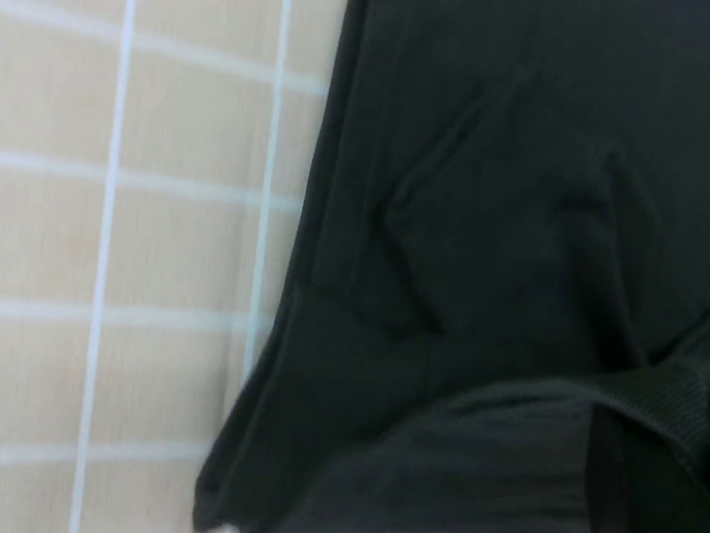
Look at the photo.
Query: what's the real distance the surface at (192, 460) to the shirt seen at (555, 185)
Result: 0.182 m.
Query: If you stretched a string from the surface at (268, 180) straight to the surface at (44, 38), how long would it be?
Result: 0.076 m.
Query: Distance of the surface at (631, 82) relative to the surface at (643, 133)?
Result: 0.025 m.
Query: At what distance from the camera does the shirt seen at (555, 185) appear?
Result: 0.285 m.
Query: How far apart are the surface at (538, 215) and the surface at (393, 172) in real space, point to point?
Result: 0.070 m.
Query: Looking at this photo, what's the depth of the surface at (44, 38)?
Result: 0.198 m.
